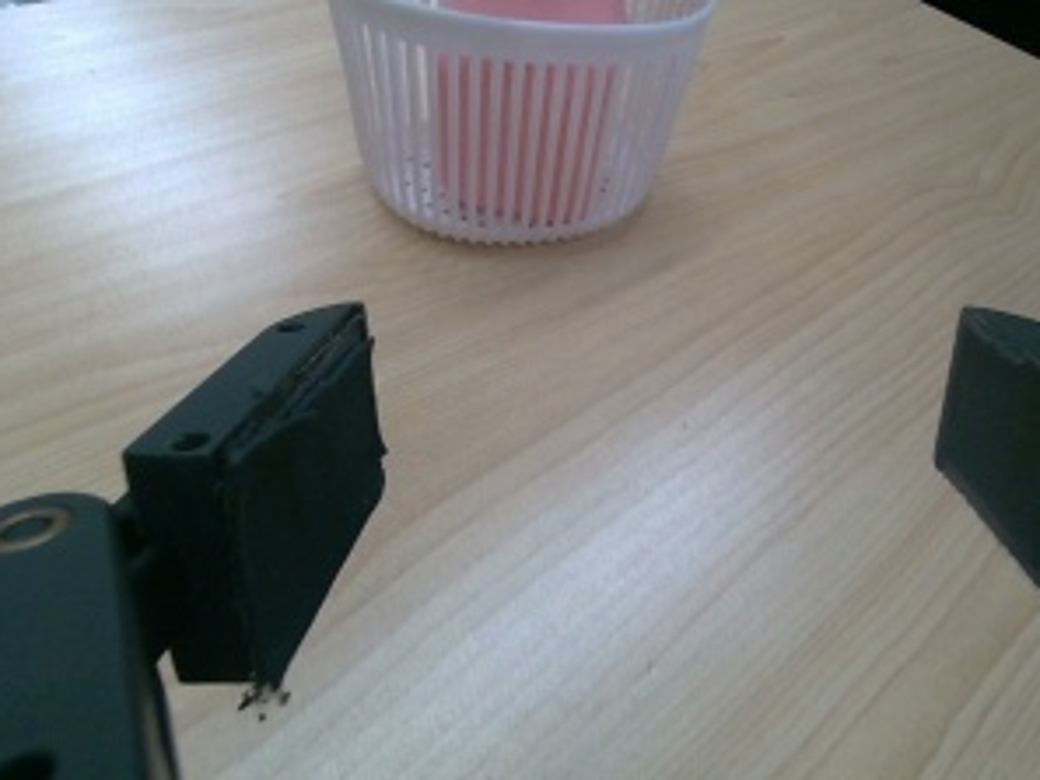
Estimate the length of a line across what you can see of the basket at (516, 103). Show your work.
Real size ~ 12.3 cm
Opposite edges: (348, 92), (684, 92)
Apparent size = 684 - 348 = 336 px
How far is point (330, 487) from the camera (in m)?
0.09
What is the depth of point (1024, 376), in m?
0.09
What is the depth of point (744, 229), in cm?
33.8
